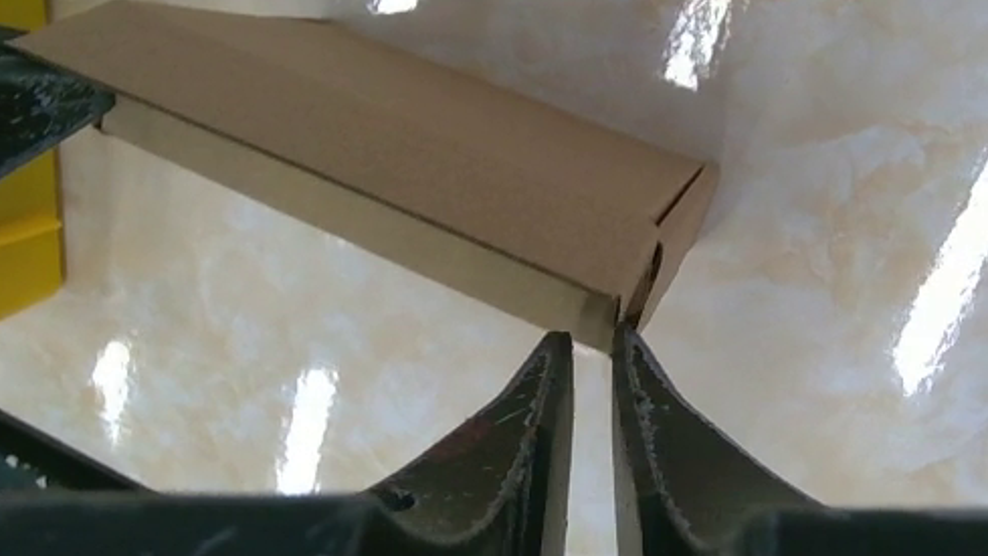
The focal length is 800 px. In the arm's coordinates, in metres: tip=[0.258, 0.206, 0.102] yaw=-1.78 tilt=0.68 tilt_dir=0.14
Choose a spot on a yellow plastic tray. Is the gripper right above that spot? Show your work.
Yellow plastic tray: pixel (13, 221)
Where the gripper would land: (592, 346)
Error right in the picture: about -0.228 m
Error up in the picture: about -0.005 m (measured in the arm's xy plane; from this camera angle, the point appears above the landing spot)
Picture right, in the arm's axes = (cos(yaw), sin(yaw)) = (cos(-1.78), sin(-1.78)) = (-0.208, -0.978)
Picture up, in the arm's axes = (-sin(yaw), cos(yaw)) = (0.978, -0.208)
Move = error right * picture right + error up * picture up = -0.228 * (-0.208, -0.978) + (-0.005) * (0.978, -0.208) = (0.043, 0.224) m
Target = tip + move = (0.258, 0.206) + (0.043, 0.224) = (0.301, 0.430) m
Length of the move = sqrt(0.043^2 + 0.224^2) = 0.228 m
Lined up (within 0.02 m)? 0.228 >= 0.02, so no
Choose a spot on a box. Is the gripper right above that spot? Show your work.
Box: pixel (552, 217)
Where the gripper would land: (592, 346)
Error right in the picture: about -0.006 m
Error up in the picture: about 0.025 m
Picture right, in the arm's axes = (cos(yaw), sin(yaw)) = (cos(-1.78), sin(-1.78)) = (-0.208, -0.978)
Picture up, in the arm's axes = (-sin(yaw), cos(yaw)) = (0.978, -0.208)
Move = error right * picture right + error up * picture up = -0.006 * (-0.208, -0.978) + 0.025 * (0.978, -0.208) = (0.026, 0.001) m
Target = tip + move = (0.258, 0.206) + (0.026, 0.001) = (0.284, 0.207) m
Length of the move = sqrt(0.026^2 + 0.001^2) = 0.026 m
Lined up (within 0.02 m)? 0.026 >= 0.02, so no
